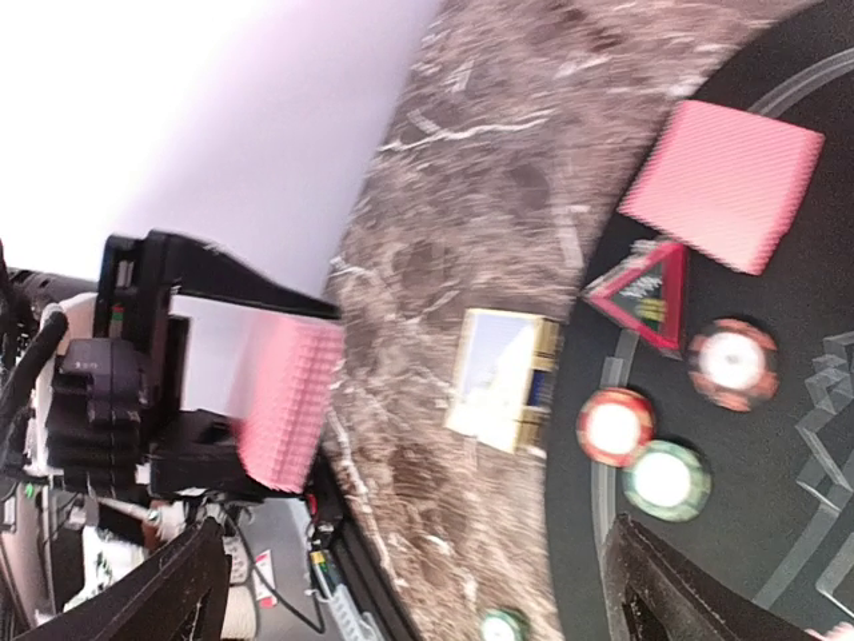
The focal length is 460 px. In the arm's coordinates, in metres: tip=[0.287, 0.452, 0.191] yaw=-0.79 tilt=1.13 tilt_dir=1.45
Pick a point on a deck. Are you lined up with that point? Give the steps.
Deck: at (287, 402)
Going straight down, the gripper lands at: (686, 492)
Offset right in the picture: about -0.066 m
Offset up in the picture: about 0.041 m
Picture right, in the arm's axes = (cos(yaw), sin(yaw)) = (cos(-0.79), sin(-0.79)) = (0.704, -0.710)
Picture up, in the arm's axes = (-sin(yaw), cos(yaw)) = (0.710, 0.704)
Move = offset right * picture right + offset up * picture up = -0.066 * (0.704, -0.710) + 0.041 * (0.710, 0.704) = (-0.017, 0.076) m
New position = tip + move = (0.287, 0.452) + (-0.017, 0.076) = (0.270, 0.528) m
Length of the move = sqrt((-0.017)^2 + 0.076^2) = 0.078 m
Lined up (within 0.02 m)? 0.078 >= 0.02, so no
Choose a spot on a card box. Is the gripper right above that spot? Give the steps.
Card box: at (506, 381)
Going straight down, the gripper lands at: (686, 492)
Offset right in the picture: about -0.111 m
Offset up in the picture: about 0.078 m
Picture right, in the arm's axes = (cos(yaw), sin(yaw)) = (cos(-0.79), sin(-0.79)) = (0.704, -0.710)
Picture up, in the arm's axes = (-sin(yaw), cos(yaw)) = (0.710, 0.704)
Move = offset right * picture right + offset up * picture up = -0.111 * (0.704, -0.710) + 0.078 * (0.710, 0.704) = (-0.023, 0.134) m
New position = tip + move = (0.287, 0.452) + (-0.023, 0.134) = (0.264, 0.586) m
Length of the move = sqrt((-0.023)^2 + 0.134^2) = 0.136 m
Lined up (within 0.02 m)? 0.136 >= 0.02, so no
